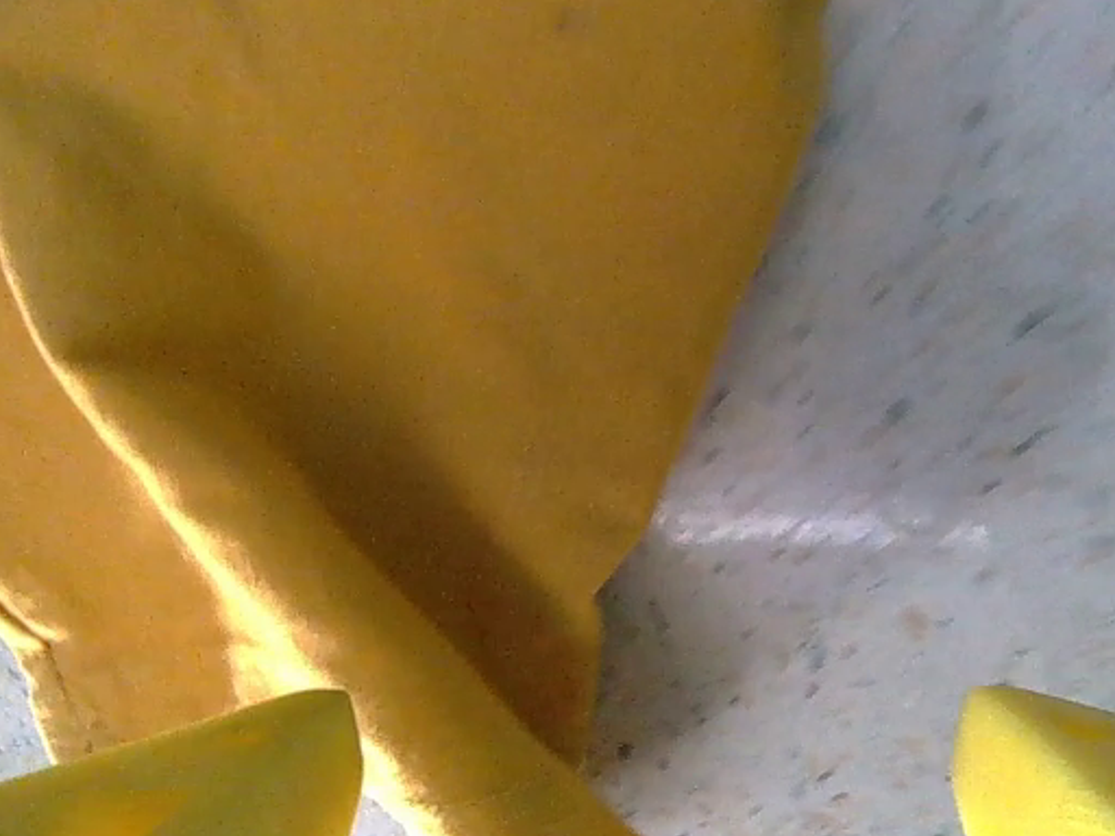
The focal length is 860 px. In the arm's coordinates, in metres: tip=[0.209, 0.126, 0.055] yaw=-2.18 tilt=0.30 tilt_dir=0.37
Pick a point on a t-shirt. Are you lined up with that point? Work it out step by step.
T-shirt: pixel (380, 212)
Going straight down, the gripper lands at: (726, 551)
Gap right in the picture ≈ -0.052 m
Gap up in the picture ≈ 0.052 m
Picture right, in the arm's axes = (cos(yaw), sin(yaw)) = (cos(-2.18), sin(-2.18)) = (-0.572, -0.820)
Picture up, in the arm's axes = (-sin(yaw), cos(yaw)) = (0.820, -0.572)
Move = gap right · picture right + gap up · picture up = -0.052 · (-0.572, -0.820) + 0.052 · (0.820, -0.572) = (0.072, 0.013) m
Goal = tip + move = (0.209, 0.126) + (0.072, 0.013) = (0.281, 0.139) m
Length of the move = √(0.072² + 0.013²) = 0.073 m
Lined up (within 0.02 m)? 0.073 ≥ 0.02, so no
